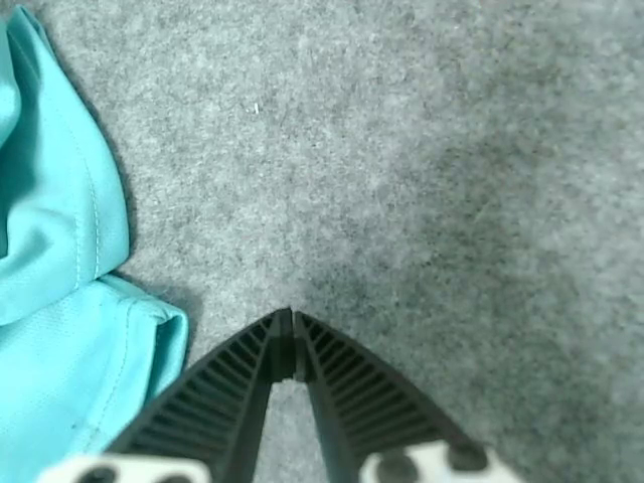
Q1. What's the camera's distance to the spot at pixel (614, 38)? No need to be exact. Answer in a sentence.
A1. The z-distance from the camera to the spot at pixel (614, 38) is 15 cm.

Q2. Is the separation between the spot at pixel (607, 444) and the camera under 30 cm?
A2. yes

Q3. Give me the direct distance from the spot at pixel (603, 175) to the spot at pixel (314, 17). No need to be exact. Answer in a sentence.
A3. The actual distance between the spot at pixel (603, 175) and the spot at pixel (314, 17) is close to 11 cm.

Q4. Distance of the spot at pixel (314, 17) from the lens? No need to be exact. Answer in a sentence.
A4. The spot at pixel (314, 17) appears at a camera distance of 16 cm.

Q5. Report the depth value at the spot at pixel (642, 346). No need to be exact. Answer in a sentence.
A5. Looking through the camera, the spot at pixel (642, 346) is about 13 cm away.

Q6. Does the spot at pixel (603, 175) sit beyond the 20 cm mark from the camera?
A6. no

